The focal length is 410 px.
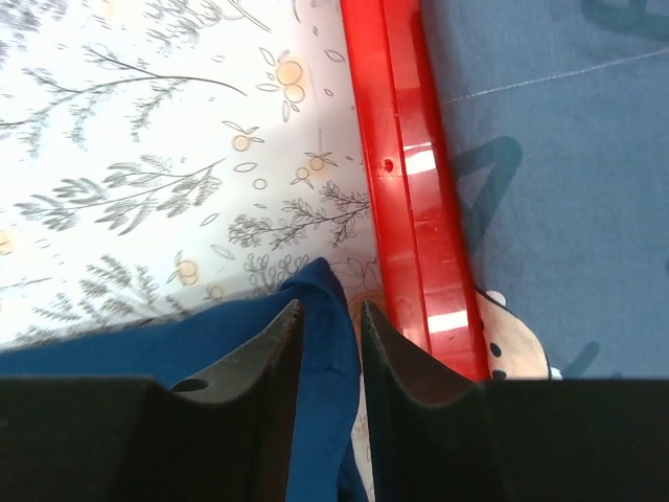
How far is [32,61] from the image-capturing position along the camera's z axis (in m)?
0.199

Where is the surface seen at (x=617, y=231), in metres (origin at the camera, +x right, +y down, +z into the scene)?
(0.130, -0.011, 0.187)

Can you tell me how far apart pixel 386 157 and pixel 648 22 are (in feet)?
0.408

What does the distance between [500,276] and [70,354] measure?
229 mm

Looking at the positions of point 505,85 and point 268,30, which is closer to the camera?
point 505,85

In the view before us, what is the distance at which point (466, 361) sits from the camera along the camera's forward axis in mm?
213

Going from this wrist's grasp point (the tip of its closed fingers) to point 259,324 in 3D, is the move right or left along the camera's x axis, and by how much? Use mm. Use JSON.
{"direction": "left", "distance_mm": 37}

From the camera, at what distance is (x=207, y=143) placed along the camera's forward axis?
209mm

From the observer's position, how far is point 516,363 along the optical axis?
204mm

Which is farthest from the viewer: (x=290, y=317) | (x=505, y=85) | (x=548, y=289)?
(x=548, y=289)

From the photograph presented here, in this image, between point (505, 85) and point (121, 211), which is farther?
point (121, 211)

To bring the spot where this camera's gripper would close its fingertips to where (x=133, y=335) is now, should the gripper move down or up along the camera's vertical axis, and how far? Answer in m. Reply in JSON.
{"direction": "down", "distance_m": 0.024}

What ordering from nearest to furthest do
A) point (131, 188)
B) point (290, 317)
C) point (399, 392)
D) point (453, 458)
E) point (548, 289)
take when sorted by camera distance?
point (453, 458) < point (399, 392) < point (290, 317) < point (548, 289) < point (131, 188)

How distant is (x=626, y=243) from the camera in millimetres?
189

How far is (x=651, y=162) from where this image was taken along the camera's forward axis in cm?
18.3

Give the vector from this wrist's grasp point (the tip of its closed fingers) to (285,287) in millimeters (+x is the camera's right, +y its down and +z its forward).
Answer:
(-25, -2, 70)

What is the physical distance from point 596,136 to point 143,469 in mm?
205

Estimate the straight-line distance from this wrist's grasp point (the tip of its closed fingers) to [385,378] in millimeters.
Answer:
68

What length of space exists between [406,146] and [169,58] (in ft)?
0.407

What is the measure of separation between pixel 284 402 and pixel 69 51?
20.6 centimetres

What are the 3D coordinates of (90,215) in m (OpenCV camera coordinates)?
(-0.129, -0.021, 0.215)

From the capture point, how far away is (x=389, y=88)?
0.187 meters

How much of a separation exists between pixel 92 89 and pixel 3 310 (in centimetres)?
13.0

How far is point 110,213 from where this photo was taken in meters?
0.215

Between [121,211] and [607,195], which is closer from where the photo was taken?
[607,195]

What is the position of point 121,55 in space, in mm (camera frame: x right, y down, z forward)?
(-105, -98, 200)

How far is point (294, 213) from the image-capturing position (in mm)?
217
